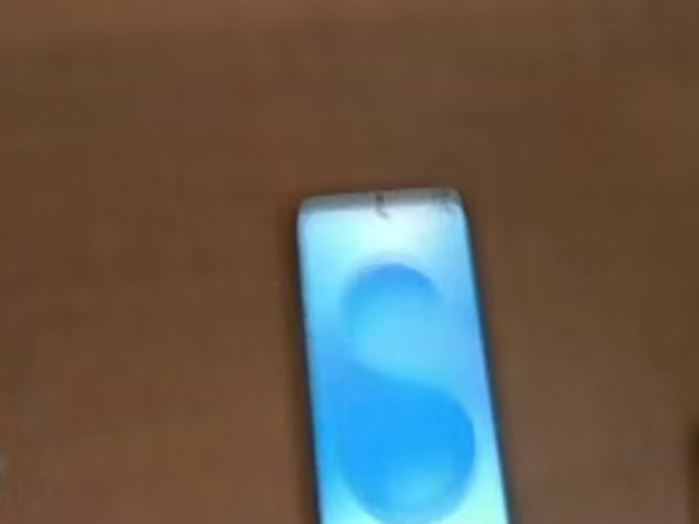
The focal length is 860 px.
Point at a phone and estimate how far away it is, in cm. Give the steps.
Position in the image: (414, 520)
Opposite edges: (312, 407), (488, 384)
Apparent size = sqrt((488 - 312)**2 + (407 - 384)**2) = 177 px
True size ~ 7.2 cm
Distance = focal length * true size / apparent size = 860 * 7.2 / 177 = 35.0 cm
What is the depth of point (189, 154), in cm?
37.9
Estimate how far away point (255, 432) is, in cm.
34.3
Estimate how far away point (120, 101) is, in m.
0.385
